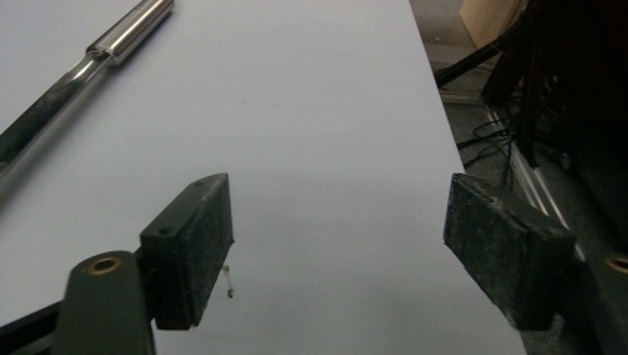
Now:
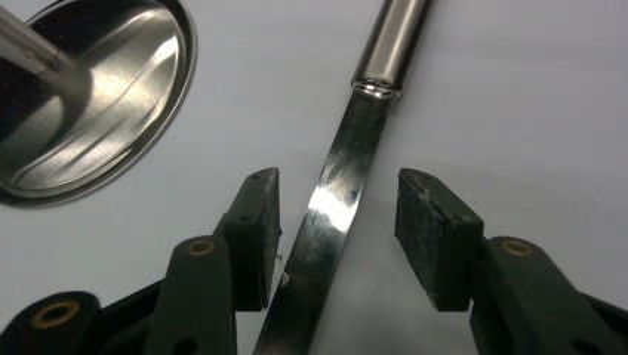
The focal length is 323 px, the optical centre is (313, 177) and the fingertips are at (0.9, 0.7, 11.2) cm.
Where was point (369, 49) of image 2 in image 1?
[110, 29]
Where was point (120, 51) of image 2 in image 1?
out of view
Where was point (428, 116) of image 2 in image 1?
[146, 77]
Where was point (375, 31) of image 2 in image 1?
[121, 19]
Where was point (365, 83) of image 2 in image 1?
[94, 52]
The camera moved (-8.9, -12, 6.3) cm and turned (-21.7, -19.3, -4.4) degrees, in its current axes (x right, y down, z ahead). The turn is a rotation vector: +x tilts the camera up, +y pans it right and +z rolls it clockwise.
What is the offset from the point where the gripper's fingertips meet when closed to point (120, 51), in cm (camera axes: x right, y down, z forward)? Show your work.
In image 1: out of view, so can't triangulate
Depth by eye ≈ 18.8 cm
Right of the camera = (x - centre x) × depth / focal length = (120 - 313) × 18.8 / 323 = -11.2 cm
Down from the camera = (y - centre y) × depth / focal length = (51 - 177) × 18.8 / 323 = -7.3 cm
From the fingertips = (right, down, depth) - fingertips = (-11.2, -7.3, 18.8) - (0.9, 0.7, 11.2) = (-12.1, -8.0, 7.6) cm
Between the fingers? no
